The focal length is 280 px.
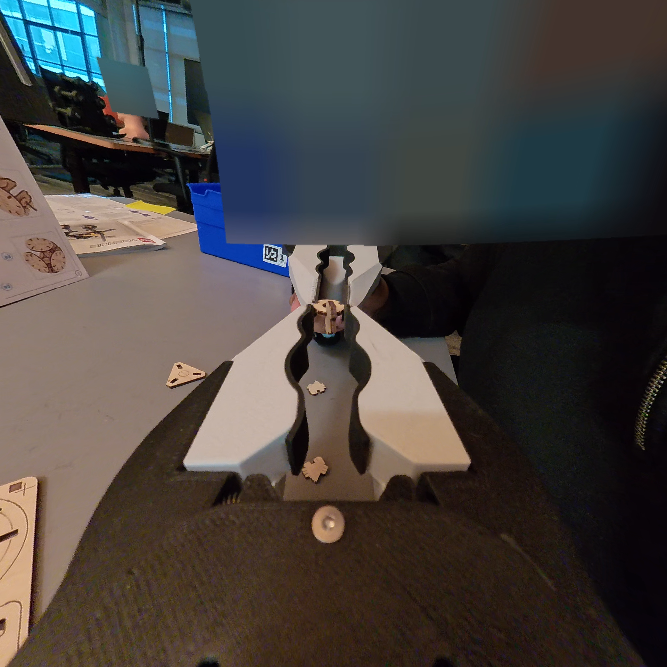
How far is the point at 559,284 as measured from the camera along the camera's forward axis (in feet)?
0.67

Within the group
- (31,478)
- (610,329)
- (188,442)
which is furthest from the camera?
(610,329)

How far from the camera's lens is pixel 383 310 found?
34.2 centimetres

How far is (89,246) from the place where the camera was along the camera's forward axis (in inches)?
15.25

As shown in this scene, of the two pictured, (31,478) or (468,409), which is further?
(31,478)

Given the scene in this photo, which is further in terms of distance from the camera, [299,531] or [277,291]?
[277,291]

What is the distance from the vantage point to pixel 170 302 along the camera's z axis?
32.5 cm

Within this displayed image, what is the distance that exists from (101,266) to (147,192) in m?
3.42

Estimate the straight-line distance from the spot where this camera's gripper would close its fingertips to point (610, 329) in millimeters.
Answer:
167

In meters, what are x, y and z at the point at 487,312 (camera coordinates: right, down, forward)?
(0.145, -0.019, 0.263)

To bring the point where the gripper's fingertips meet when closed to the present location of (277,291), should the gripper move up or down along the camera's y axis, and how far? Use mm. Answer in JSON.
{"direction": "up", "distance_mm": 47}

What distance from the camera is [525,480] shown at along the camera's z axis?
0.200ft

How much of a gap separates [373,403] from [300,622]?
0.157 feet

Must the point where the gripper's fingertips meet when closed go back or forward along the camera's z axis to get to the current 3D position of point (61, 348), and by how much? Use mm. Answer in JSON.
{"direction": "forward", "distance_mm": 78}

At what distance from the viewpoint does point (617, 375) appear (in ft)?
0.53

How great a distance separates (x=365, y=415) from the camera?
0.249 feet

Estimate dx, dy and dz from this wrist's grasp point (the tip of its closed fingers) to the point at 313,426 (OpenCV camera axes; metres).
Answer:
(-0.016, 0.087, 0.064)

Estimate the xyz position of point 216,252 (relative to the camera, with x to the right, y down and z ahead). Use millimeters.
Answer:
(-195, -136, 465)

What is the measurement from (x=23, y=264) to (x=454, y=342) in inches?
20.46

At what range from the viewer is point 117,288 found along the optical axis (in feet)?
1.07

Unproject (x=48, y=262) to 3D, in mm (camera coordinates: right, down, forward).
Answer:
(-300, -75, 294)

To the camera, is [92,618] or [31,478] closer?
[92,618]

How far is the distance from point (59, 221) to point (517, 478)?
2.146ft

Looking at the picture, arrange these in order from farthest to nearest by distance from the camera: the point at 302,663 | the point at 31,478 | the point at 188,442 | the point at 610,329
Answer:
the point at 610,329 → the point at 31,478 → the point at 188,442 → the point at 302,663

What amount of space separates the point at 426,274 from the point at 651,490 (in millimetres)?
278

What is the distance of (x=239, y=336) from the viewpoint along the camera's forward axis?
29.6 centimetres

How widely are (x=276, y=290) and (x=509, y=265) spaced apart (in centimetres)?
29.0
